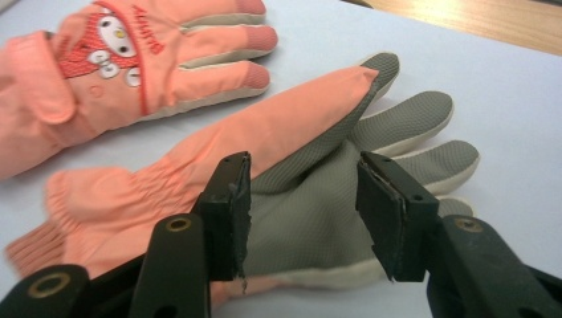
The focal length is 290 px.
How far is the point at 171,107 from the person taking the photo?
180 millimetres

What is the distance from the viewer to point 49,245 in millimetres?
154

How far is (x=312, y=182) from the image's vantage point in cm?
16.0

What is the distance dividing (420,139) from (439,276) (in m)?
0.12

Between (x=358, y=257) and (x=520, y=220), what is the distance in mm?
105

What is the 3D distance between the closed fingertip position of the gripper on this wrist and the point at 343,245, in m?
0.05

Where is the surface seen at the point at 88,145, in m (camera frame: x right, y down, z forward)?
(-0.131, -0.009, 0.194)

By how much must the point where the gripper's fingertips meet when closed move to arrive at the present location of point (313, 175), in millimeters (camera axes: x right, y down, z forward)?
(10, 3, 51)

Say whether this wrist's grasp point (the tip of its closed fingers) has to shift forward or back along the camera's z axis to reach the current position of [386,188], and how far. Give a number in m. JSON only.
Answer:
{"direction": "back", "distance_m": 0.031}

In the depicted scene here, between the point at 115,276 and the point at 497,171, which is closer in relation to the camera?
the point at 115,276

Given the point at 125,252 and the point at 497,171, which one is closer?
the point at 125,252

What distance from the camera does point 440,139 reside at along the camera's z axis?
0.19m

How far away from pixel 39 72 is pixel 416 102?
22.0 cm

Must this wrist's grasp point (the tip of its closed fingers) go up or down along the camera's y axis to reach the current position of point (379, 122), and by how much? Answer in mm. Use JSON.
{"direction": "up", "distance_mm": 29}

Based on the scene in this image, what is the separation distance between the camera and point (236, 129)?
0.17 m

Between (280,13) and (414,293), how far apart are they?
0.763 feet

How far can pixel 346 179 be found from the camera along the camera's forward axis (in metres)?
0.16

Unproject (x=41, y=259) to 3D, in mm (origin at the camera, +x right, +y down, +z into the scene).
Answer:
(-127, 53, 152)

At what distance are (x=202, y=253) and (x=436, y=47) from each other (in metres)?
0.24

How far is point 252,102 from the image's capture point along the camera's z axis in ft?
0.67

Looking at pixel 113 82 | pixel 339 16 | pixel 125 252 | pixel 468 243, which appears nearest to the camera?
pixel 468 243

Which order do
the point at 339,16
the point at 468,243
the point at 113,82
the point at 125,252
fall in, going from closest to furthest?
the point at 468,243 < the point at 125,252 < the point at 113,82 < the point at 339,16

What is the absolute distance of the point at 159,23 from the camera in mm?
180

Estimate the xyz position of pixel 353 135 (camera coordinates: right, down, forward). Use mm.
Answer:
(45, -14, 178)

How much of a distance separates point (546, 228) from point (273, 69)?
7.83 inches

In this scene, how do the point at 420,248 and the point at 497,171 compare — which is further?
the point at 497,171

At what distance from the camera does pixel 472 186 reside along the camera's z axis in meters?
0.17
